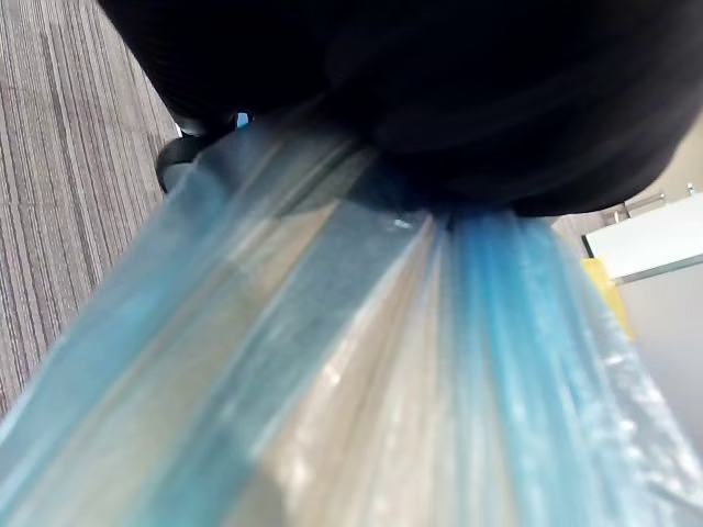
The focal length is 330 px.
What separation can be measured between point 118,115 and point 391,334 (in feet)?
2.77

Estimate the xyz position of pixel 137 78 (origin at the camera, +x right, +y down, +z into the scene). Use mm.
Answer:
(-496, -433, 741)

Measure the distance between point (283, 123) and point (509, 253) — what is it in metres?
0.06

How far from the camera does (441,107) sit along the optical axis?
0.156ft

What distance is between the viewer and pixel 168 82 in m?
0.07

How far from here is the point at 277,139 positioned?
77mm

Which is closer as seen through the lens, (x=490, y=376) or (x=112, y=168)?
(x=490, y=376)

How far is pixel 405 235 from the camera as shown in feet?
0.25

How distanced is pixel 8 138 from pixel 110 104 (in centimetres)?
19.8

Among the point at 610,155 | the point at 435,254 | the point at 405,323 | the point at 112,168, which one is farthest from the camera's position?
the point at 112,168

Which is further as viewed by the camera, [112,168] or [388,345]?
[112,168]

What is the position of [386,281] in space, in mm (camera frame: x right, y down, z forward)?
(7, 2, 93)

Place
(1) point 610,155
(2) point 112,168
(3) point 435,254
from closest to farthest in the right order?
1. (1) point 610,155
2. (3) point 435,254
3. (2) point 112,168

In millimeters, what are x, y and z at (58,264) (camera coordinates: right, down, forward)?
(-490, -15, 539)

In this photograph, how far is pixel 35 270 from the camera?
0.52 m

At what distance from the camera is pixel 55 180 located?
0.57 m

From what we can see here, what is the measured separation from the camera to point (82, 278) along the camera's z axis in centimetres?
55.5

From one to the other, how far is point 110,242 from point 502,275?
71.4 cm

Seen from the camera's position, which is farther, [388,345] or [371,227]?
[388,345]

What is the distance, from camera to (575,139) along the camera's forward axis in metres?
0.05

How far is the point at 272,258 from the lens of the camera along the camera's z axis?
11.1cm

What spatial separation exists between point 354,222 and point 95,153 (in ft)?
2.55
